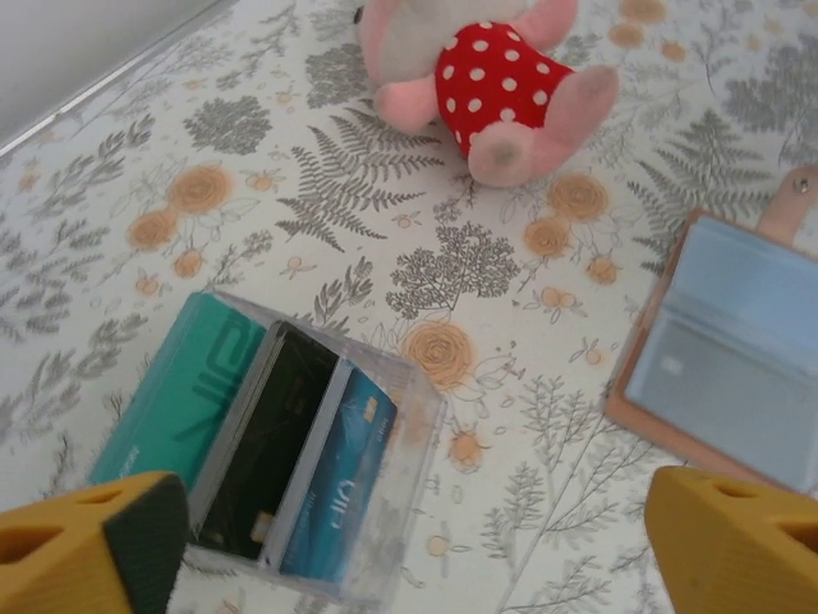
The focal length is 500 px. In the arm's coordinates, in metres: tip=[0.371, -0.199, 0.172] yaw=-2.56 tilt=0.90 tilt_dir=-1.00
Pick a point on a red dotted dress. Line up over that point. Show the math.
Red dotted dress: pixel (492, 79)
Where the gripper would land: (413, 530)
Gap right in the image: about 0.052 m
Gap up in the image: about 0.239 m
Image right, in the arm's axes = (cos(yaw), sin(yaw)) = (cos(-2.56), sin(-2.56)) = (-0.836, -0.549)
Image up, in the arm's axes = (-sin(yaw), cos(yaw)) = (0.549, -0.836)
Move = gap right * image right + gap up * image up = 0.052 * (-0.836, -0.549) + 0.239 * (0.549, -0.836) = (0.088, -0.228) m
Goal = tip + move = (0.371, -0.199) + (0.088, -0.228) = (0.459, -0.427) m
Distance to move = sqrt(0.088^2 + (-0.228)^2) = 0.244 m
Lined up already (within 0.02 m)? 0.244 >= 0.02, so no
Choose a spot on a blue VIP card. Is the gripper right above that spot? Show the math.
Blue VIP card: pixel (334, 508)
Where the gripper would land: (413, 530)
Gap right in the image: about -0.034 m
Gap up in the image: about 0.008 m
Image right, in the arm's axes = (cos(yaw), sin(yaw)) = (cos(-2.56), sin(-2.56)) = (-0.836, -0.549)
Image up, in the arm's axes = (-sin(yaw), cos(yaw)) = (0.549, -0.836)
Move = gap right * image right + gap up * image up = -0.034 * (-0.836, -0.549) + 0.008 * (0.549, -0.836) = (0.033, 0.012) m
Goal = tip + move = (0.371, -0.199) + (0.033, 0.012) = (0.404, -0.187) m
Distance to move = sqrt(0.033^2 + 0.012^2) = 0.035 m
Lined up (within 0.02 m)? 0.035 >= 0.02, so no
